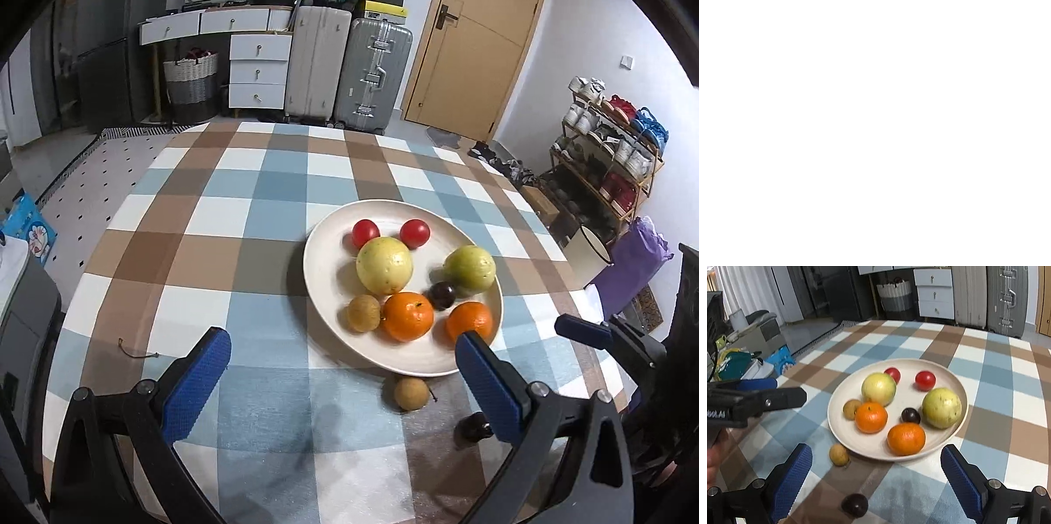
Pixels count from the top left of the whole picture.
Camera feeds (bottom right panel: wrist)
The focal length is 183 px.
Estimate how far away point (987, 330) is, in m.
1.423
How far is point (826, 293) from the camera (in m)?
2.346
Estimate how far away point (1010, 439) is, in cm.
18.8
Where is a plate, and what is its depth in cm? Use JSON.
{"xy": [844, 431], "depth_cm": 24.4}
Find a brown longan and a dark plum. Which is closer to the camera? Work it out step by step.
Brown longan: pixel (839, 454), depth ≈ 19.8 cm
Dark plum: pixel (855, 505), depth ≈ 15.2 cm
Depths: 15.2 < 19.8
Closer to the camera: dark plum
